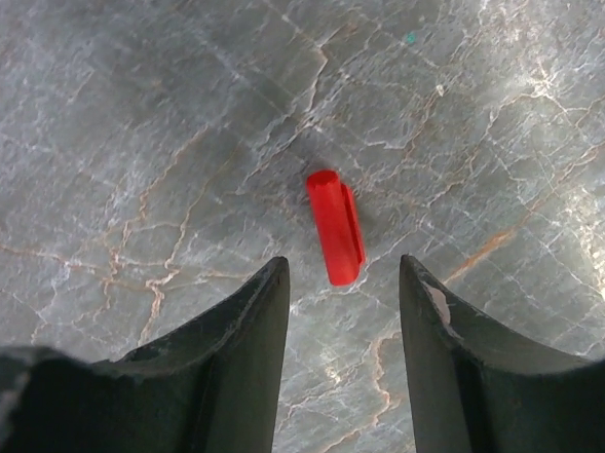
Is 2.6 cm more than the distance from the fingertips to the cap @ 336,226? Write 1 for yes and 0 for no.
1

